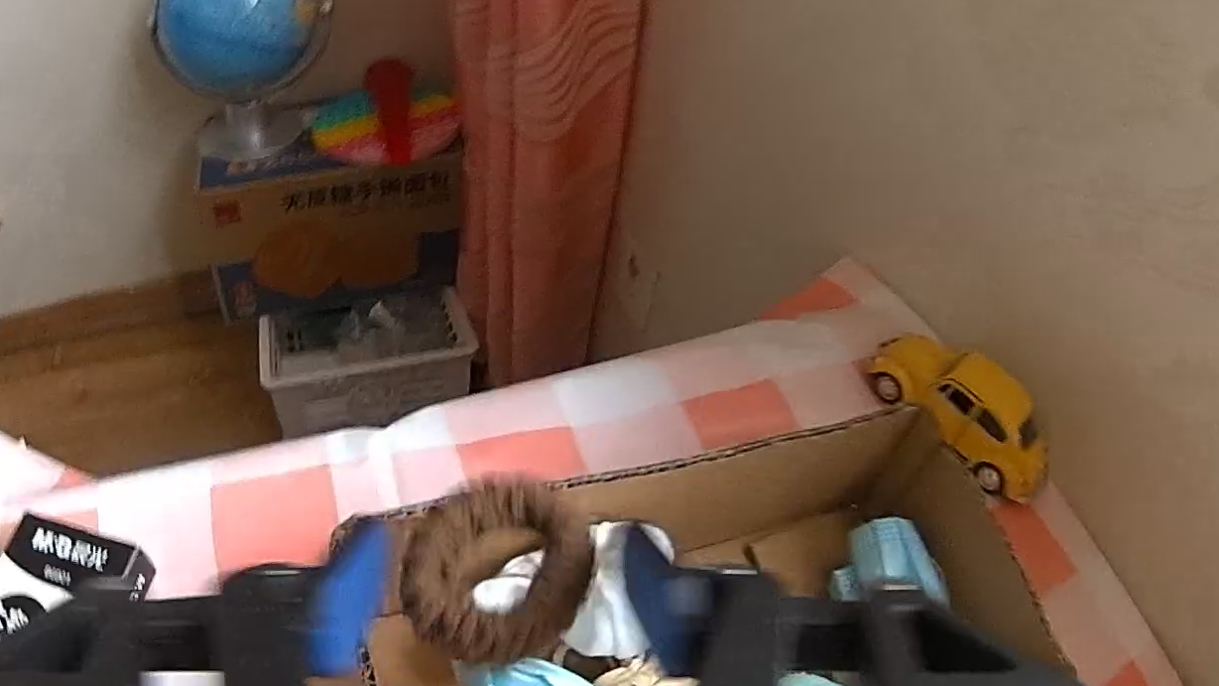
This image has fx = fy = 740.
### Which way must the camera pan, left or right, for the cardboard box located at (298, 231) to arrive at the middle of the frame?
left

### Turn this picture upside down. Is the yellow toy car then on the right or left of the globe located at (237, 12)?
left

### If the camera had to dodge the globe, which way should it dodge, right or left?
right

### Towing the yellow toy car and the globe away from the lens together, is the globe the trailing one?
no

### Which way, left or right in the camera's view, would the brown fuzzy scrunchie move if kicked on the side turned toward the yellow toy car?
left

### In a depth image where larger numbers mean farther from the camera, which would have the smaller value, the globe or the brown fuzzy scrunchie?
the brown fuzzy scrunchie

